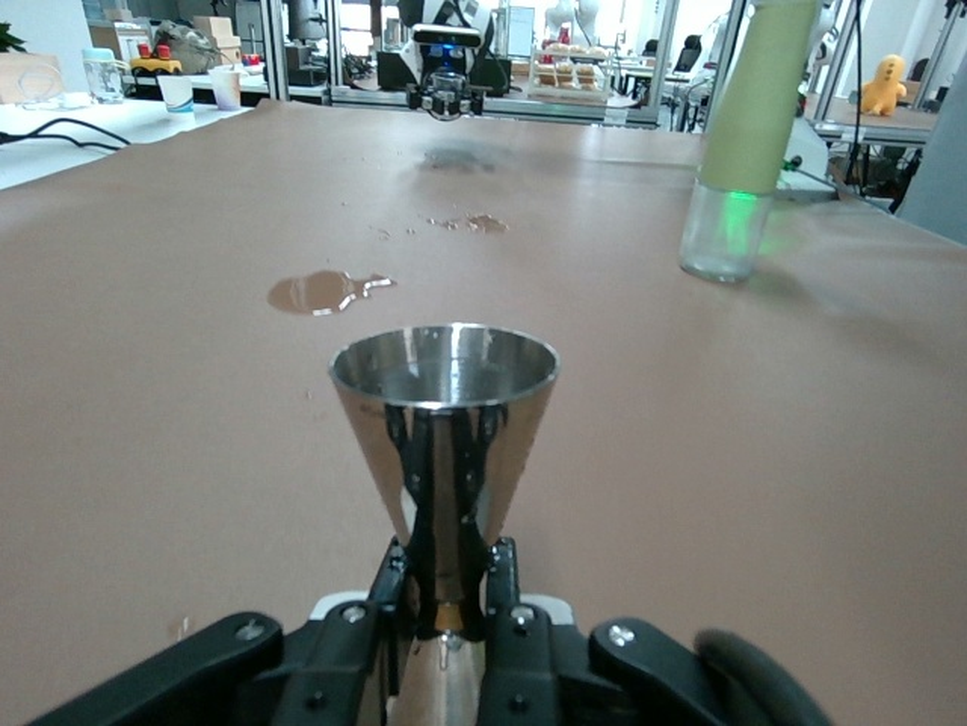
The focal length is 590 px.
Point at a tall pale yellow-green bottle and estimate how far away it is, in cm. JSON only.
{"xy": [747, 142], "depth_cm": 51.2}
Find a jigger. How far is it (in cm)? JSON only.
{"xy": [458, 442], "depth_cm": 10.0}
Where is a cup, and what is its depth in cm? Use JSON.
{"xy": [176, 86], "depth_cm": 125.6}
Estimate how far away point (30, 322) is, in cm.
40.2
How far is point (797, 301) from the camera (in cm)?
53.2
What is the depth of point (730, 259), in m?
0.565
